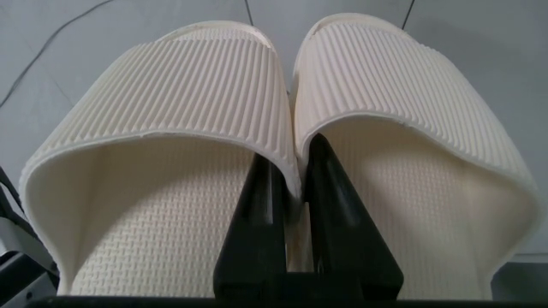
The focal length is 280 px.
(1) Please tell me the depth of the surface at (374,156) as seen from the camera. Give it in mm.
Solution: Depth: 124 mm.
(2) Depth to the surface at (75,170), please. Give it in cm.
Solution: Approximately 10.6 cm.
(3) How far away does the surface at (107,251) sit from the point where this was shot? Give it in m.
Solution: That's 0.109 m.
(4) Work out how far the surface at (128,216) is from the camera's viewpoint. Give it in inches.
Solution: Somewhere near 4.5 in.
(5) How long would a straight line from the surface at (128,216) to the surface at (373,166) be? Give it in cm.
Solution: I get 10.7 cm.
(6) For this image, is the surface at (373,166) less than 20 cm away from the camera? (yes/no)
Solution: Yes
